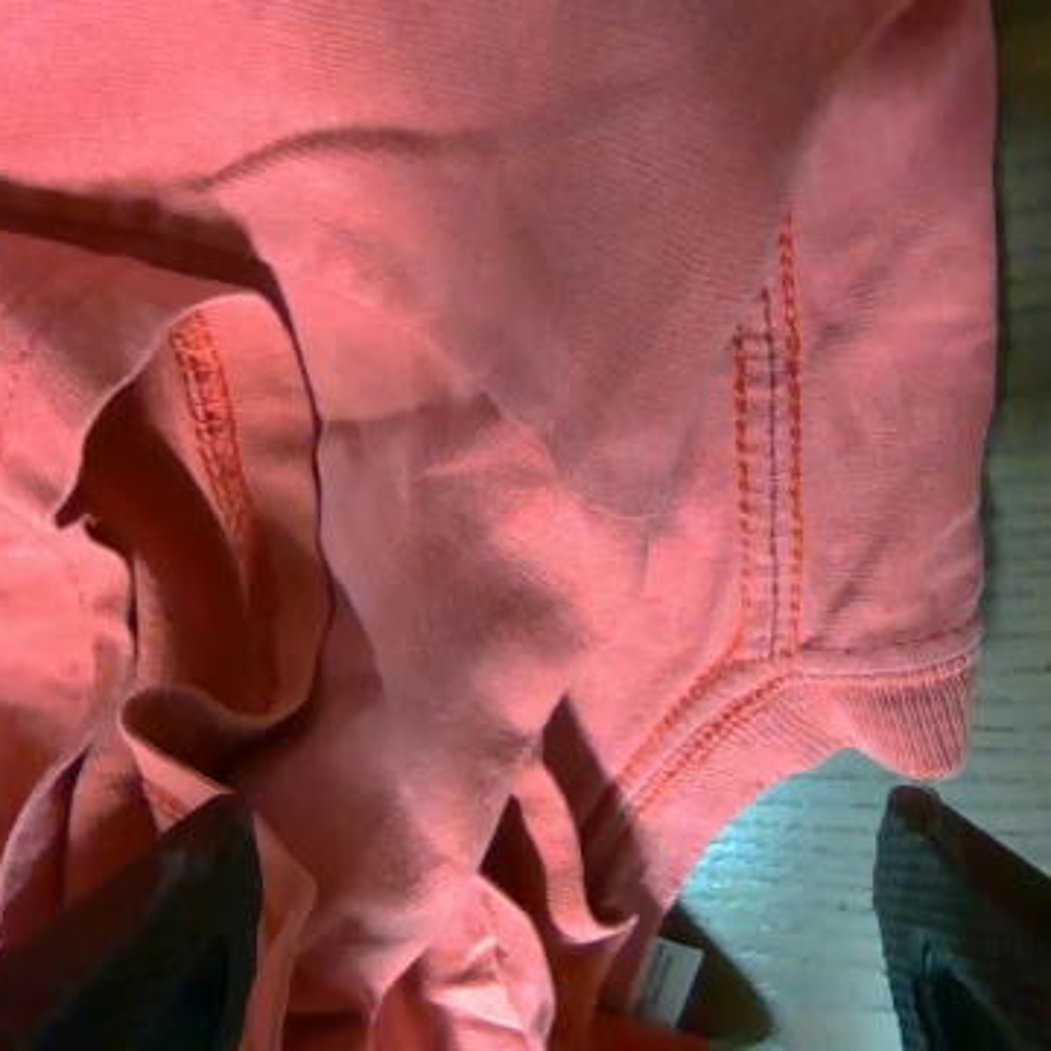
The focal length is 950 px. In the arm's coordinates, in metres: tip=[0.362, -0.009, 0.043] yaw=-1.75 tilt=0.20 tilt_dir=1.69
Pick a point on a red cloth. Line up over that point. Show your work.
Red cloth: at (442, 541)
Going straight down, the gripper lands at: (619, 637)
Offset right in the image ≈ -0.023 m
Offset up in the image ≈ 0.014 m
Image right, in the arm's axes = (cos(yaw), sin(yaw)) = (cos(-1.75), sin(-1.75)) = (-0.178, -0.984)
Image up, in the arm's axes = (-sin(yaw), cos(yaw)) = (0.984, -0.178)
Move = offset right * image right + offset up * image up = -0.023 * (-0.178, -0.984) + 0.014 * (0.984, -0.178) = (0.018, 0.020) m
Target = tip + move = (0.362, -0.009) + (0.018, 0.020) = (0.380, 0.011) m
Distance to move = sqrt(0.018^2 + 0.020^2) = 0.027 m
Already lined up (within 0.02 m)? 0.027 >= 0.02, so no
